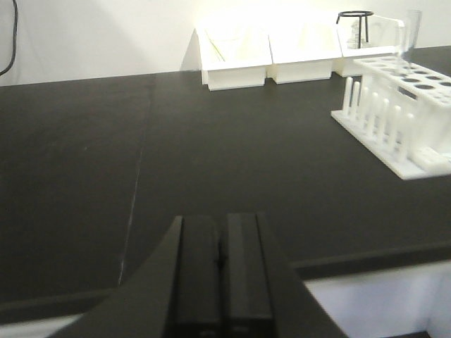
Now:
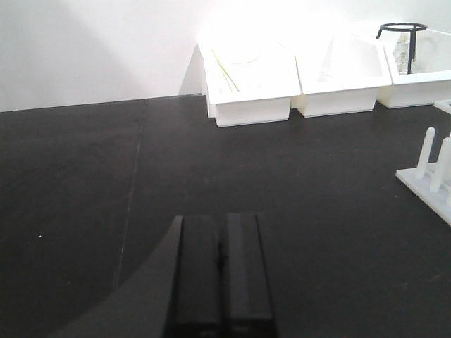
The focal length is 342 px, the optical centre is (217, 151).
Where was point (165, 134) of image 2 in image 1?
[169, 95]
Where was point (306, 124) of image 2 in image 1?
[277, 88]
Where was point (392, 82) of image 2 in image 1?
[342, 55]
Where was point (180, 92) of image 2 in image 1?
[181, 68]
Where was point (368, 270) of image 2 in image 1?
[296, 159]
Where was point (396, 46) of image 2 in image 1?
[351, 30]
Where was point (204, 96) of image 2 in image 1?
[200, 71]
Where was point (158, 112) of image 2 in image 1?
[163, 82]
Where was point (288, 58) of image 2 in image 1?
[263, 37]
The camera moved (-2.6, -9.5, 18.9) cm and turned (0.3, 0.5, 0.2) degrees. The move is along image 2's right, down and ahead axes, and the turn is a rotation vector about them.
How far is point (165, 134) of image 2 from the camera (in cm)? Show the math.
Match in image 1: (169, 95)
Lens distortion: small
Corrected for the turn = (169, 95) rotated by (-0.3, -0.5, -0.2) degrees = (166, 97)
Shift in y = 97 - 134 = -37 px
Pixels from centre = 97 - 151 = -54 px
Depth = (focal length * move down - pixels from centre * move ahead) / shift = (342 * (-9.5) - (-54) * 18.9) / (-37) = (-3249 - (-1020.6)) / (-37) = -2228.4 / (-37) = 60.2 cm
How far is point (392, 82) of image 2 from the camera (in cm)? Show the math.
Match in image 1: (342, 55)
Lens distortion: small
Corrected for the turn = (342, 55) rotated by (-0.3, -0.5, -0.2) degrees = (338, 57)
Shift in x = 338 - 392 = -54 px
Pixels from centre = 338 - 217 = 121 px
Depth = (focal length * move right - pixels from centre * move ahead) / shift = (342 * (-2.6) - 121 * 18.9) / (-54) = (-889.2 - 2286.9) / (-54) = -3176.1 / (-54) = 58.8 cm
